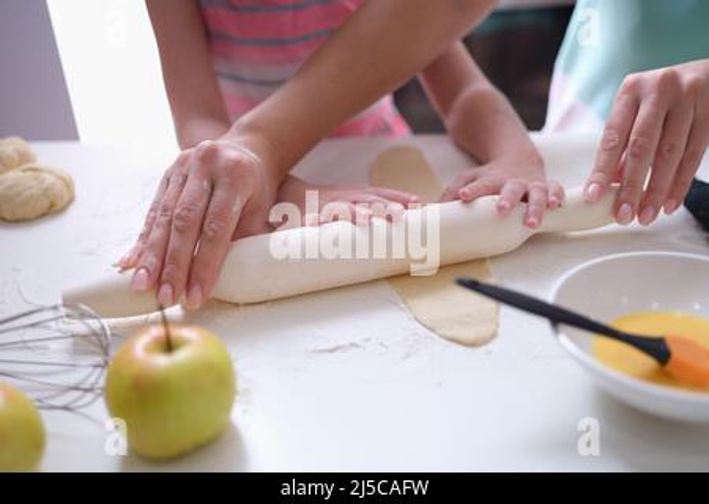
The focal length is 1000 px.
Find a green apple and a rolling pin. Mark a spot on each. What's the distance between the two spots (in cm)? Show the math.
Green apple: at (170, 389), depth ≈ 55.9 cm
Rolling pin: at (323, 273), depth ≈ 70.4 cm
Difference in the image plane ≈ 10.2 cm
Depth difference = 70.4 − 55.9 = 14.5 cm
Distance = √(difference in the image plane² + depth difference²) = √(10.2² + 14.5²) = 17.7 cm
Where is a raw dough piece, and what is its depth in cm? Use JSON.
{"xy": [441, 285], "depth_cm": 71.1}
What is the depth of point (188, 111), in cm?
88.5
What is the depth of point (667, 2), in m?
0.892
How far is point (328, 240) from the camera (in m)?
0.708
